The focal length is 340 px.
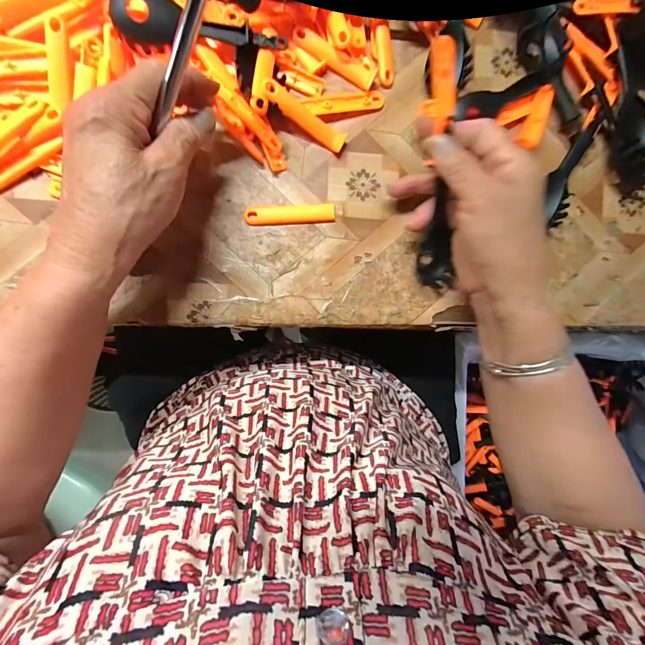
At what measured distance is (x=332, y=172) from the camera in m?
0.30

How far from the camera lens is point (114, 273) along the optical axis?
0.21 meters

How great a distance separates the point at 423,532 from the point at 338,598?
61 millimetres

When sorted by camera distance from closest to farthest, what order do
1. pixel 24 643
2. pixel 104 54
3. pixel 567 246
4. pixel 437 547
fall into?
pixel 24 643 → pixel 437 547 → pixel 104 54 → pixel 567 246

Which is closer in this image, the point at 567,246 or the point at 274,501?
the point at 274,501

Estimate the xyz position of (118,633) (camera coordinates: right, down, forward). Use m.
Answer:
(-0.082, 0.125, 0.138)

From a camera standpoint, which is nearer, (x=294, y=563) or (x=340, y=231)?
(x=294, y=563)

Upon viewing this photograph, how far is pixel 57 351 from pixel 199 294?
107mm

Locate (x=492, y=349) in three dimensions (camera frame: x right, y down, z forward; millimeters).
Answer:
(133, 21, 268)

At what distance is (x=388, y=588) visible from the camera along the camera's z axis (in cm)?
16.1

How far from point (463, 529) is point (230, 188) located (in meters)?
0.30

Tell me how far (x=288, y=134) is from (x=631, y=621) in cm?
39.5

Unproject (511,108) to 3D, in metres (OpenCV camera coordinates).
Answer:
(0.166, -0.188, 0.302)

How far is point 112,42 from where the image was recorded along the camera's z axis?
25.5 centimetres

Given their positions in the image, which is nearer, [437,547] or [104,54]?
[437,547]

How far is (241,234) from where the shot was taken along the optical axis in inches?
11.41

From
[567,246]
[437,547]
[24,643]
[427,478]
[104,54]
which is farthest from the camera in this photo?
[567,246]

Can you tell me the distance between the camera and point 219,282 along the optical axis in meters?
0.29

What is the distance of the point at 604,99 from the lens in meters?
0.31

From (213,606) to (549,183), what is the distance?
389 mm

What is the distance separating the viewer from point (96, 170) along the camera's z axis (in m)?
0.19

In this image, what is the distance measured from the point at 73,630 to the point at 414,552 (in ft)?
0.50

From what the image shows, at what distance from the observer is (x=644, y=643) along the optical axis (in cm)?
18.0
